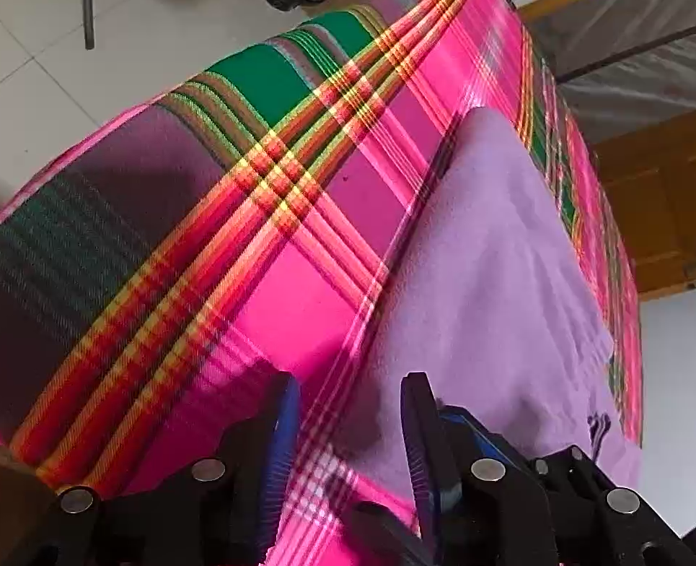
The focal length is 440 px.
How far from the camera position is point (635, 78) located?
155.9 cm

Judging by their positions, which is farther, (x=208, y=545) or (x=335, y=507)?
(x=335, y=507)

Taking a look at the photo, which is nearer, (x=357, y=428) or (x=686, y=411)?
(x=357, y=428)

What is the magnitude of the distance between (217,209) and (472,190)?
0.128m

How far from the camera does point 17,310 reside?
0.279 ft

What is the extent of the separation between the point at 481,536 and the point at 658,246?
5.125 feet

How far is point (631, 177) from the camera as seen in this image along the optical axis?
1.560m

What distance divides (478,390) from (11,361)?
17.9 centimetres

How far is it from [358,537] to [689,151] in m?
1.998

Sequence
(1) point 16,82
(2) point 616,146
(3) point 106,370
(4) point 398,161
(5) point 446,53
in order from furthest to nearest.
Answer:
(2) point 616,146
(1) point 16,82
(5) point 446,53
(4) point 398,161
(3) point 106,370

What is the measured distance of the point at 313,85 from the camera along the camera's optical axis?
0.176m

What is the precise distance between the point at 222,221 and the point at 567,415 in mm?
231

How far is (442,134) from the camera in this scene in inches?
9.99

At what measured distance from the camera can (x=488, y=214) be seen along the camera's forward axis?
21.6cm

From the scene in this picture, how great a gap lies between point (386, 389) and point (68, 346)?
10.3 centimetres

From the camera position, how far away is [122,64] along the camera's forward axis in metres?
0.811

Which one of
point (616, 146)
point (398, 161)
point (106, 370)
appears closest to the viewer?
point (106, 370)

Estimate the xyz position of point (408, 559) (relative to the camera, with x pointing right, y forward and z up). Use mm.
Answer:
(18, 116, -84)

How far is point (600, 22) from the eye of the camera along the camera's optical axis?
56.50 inches

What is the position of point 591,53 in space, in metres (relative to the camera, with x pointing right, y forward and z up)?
(1.078, 1.569, 1.012)

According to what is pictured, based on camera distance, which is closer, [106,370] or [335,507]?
[106,370]

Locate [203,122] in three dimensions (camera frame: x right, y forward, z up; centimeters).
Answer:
(-4.7, 13.3, 5.2)

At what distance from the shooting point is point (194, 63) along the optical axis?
96.1 cm
